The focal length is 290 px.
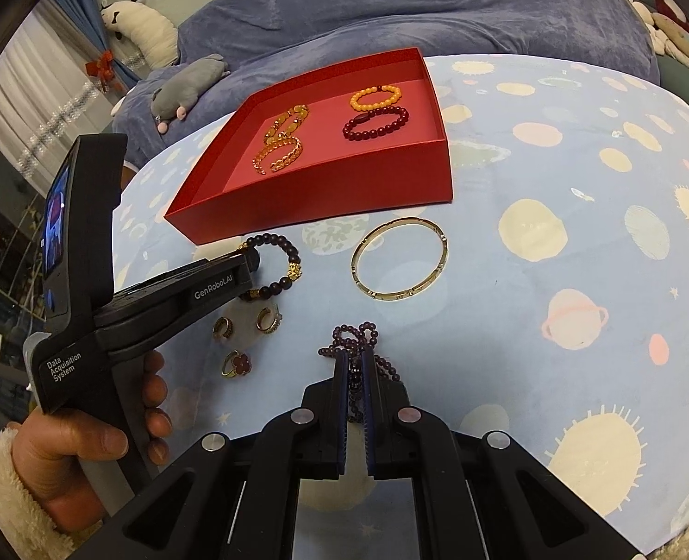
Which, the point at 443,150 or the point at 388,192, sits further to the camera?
the point at 388,192

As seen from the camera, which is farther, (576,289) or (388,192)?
(388,192)

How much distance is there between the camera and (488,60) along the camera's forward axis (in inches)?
11.40

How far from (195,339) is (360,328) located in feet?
0.444

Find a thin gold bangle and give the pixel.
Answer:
(398, 257)

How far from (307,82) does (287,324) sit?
32.4 cm

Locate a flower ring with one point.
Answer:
(236,363)

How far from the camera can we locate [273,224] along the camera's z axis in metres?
0.222

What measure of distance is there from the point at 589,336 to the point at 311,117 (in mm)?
359

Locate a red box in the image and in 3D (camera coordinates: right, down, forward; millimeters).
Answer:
[316,196], at (-19, -57, 191)

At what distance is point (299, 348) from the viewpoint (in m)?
0.167

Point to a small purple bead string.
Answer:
(354, 339)

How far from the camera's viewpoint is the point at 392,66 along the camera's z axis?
0.284 metres

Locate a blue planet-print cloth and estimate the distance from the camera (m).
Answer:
(562, 209), 0.147 m

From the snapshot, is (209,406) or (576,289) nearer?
(576,289)

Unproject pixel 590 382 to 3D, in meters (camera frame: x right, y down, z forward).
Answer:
(0.121, 0.050, 0.096)

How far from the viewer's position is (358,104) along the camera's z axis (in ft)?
0.957

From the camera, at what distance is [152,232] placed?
33.1 cm

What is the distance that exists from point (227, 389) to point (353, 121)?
273 mm

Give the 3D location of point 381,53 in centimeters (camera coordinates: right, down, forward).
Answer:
(4.2, -28.0, 27.0)

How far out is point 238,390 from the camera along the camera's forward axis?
16.6 centimetres

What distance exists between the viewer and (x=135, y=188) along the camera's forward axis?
512 mm
